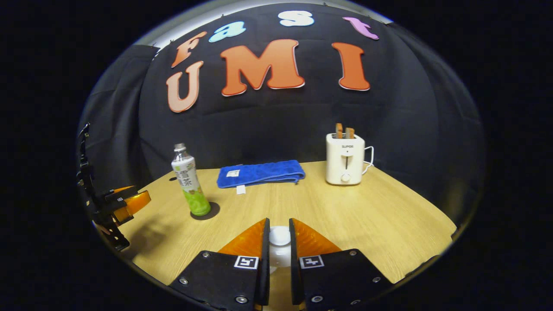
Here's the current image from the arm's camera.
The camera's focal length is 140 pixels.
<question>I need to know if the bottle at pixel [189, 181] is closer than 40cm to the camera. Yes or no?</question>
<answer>yes</answer>
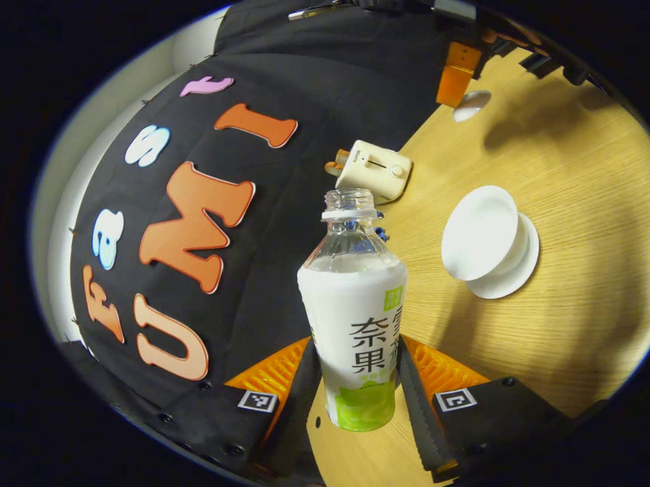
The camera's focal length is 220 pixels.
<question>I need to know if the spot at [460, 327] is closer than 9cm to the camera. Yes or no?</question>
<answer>no</answer>
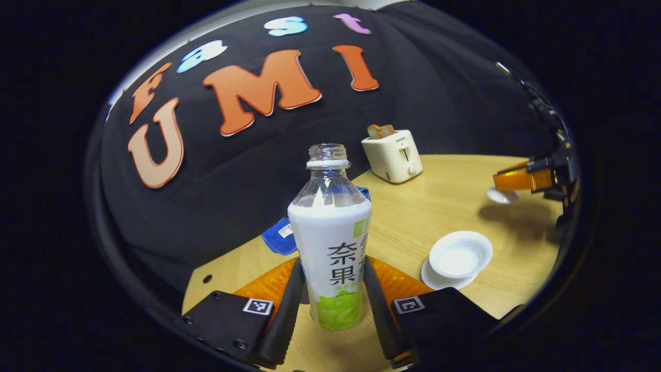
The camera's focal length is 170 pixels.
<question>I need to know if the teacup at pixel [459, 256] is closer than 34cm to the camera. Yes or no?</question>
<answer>yes</answer>
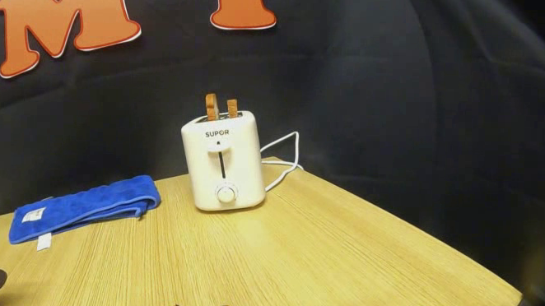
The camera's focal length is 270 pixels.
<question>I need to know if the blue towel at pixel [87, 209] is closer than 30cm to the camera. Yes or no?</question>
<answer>no</answer>
